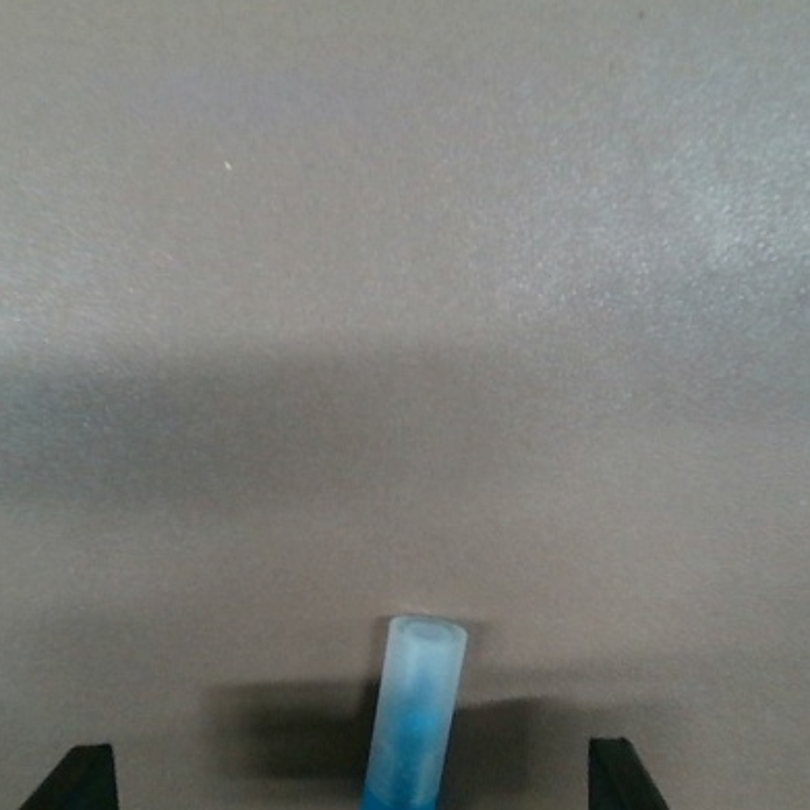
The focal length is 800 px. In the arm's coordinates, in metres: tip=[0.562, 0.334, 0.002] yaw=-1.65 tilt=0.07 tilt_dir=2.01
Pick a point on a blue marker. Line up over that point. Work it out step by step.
Blue marker: pixel (423, 657)
Where the gripper would land: (357, 738)
Error right in the picture ≈ 0.015 m
Error up in the picture ≈ 0.020 m
Picture right, in the arm's axes = (cos(yaw), sin(yaw)) = (cos(-1.65), sin(-1.65)) = (-0.079, -0.997)
Picture up, in the arm's axes = (-sin(yaw), cos(yaw)) = (0.997, -0.079)
Move = error right × picture right + error up × picture up = 0.015 × (-0.079, -0.997) + 0.020 × (0.997, -0.079) = (0.019, -0.017) m
Target = tip + move = (0.562, 0.334) + (0.019, -0.017) = (0.581, 0.317) m
Length of the move = √(0.019² + (-0.017)²) = 0.025 m
Lined up already (within 0.02 m)? 0.025 ≥ 0.02, so no
